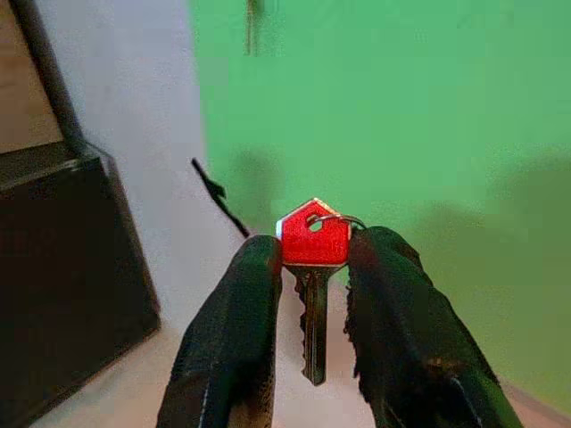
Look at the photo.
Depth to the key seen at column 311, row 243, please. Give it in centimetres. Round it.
That's 11 cm.
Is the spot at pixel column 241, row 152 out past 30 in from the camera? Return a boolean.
false
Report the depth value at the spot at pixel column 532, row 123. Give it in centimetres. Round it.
Estimated at 18 cm.
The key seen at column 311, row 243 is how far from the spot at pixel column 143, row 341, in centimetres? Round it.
My estimate is 90 cm.
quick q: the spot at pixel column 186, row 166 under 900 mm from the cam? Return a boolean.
true
